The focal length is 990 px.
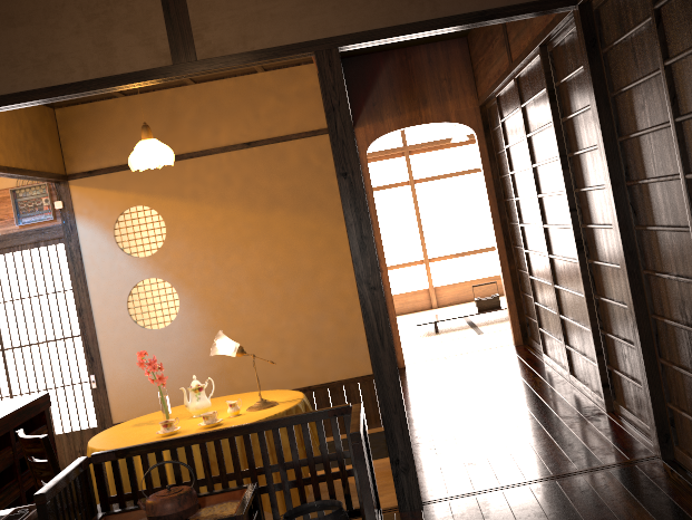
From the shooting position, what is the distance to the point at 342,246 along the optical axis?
8.13 meters

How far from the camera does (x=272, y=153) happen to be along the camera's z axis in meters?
8.11

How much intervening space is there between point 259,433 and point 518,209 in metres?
3.47

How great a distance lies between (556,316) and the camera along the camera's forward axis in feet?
21.0

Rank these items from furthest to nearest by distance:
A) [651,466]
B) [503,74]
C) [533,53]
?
[503,74] → [533,53] → [651,466]

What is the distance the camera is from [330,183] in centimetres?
811

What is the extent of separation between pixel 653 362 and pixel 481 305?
5.96 meters

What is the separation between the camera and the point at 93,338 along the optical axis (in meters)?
8.20

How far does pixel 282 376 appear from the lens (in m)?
8.19

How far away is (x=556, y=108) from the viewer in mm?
5213

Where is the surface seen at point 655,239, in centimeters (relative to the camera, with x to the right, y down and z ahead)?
(125, -8, 393)

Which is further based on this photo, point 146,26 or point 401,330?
point 401,330

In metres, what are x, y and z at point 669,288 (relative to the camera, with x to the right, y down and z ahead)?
(1.29, 0.11, 3.88)

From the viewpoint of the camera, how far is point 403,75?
806 cm

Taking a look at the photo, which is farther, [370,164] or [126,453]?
[370,164]

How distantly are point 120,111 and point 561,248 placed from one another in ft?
13.3

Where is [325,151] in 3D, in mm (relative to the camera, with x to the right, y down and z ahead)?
(-163, -892, 8097)

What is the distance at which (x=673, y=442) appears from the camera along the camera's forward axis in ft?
13.8

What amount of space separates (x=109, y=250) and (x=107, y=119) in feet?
3.48

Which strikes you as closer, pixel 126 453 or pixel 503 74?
pixel 126 453

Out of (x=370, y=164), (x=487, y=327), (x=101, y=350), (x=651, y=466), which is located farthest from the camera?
(x=370, y=164)

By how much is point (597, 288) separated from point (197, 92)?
4159 mm

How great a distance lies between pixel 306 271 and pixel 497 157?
1.82 meters
